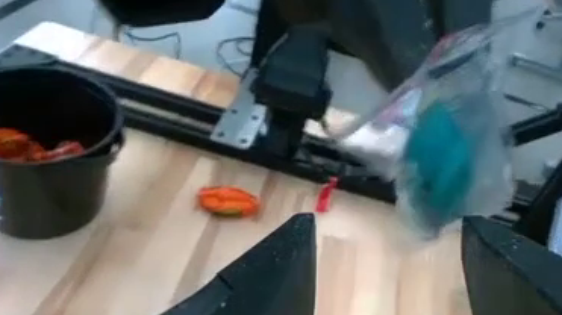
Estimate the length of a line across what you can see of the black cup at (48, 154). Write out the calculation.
True size ≈ 16.8 cm
Edges: (1, 70), (86, 223)
Size in pixels = √((86 - 1)² + (223 - 70)²) = 175 px
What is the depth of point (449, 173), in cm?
9.2
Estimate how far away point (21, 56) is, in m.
0.639
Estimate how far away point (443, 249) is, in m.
0.614
